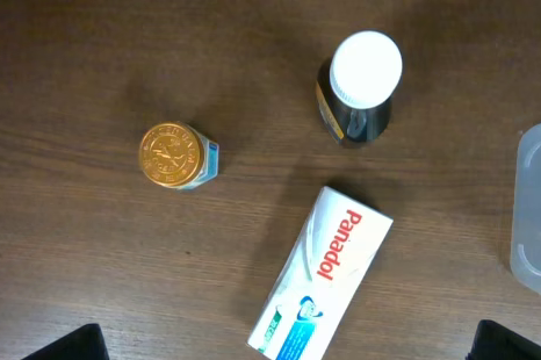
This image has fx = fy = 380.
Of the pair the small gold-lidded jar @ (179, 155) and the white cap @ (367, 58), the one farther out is the small gold-lidded jar.
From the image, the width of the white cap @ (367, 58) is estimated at 1.3 inches.
